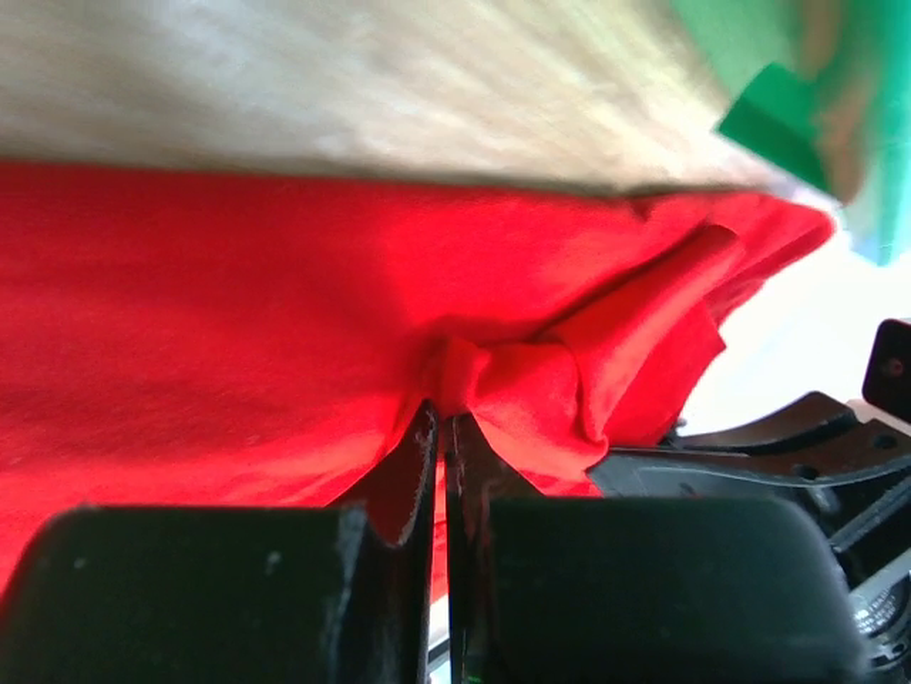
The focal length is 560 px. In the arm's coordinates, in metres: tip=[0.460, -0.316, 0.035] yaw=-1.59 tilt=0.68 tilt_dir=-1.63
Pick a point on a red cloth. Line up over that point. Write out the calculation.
Red cloth: pixel (229, 341)
Spot straight below the gripper: (422, 390)
Error right in the picture ≈ -0.040 m
Error up in the picture ≈ 0.049 m
Picture right, in the arm's axes = (cos(yaw), sin(yaw)) = (cos(-1.59), sin(-1.59)) = (-0.019, -1.000)
Picture up, in the arm's axes = (-sin(yaw), cos(yaw)) = (1.000, -0.019)
Move = error right × picture right + error up × picture up = -0.040 × (-0.019, -1.000) + 0.049 × (1.000, -0.019) = (0.050, 0.039) m
Goal = tip + move = (0.460, -0.316) + (0.050, 0.039) = (0.510, -0.277) m
Distance to move = √(0.050² + 0.039²) = 0.063 m
Already lined up (within 0.02 m)? 0.063 ≥ 0.02, so no
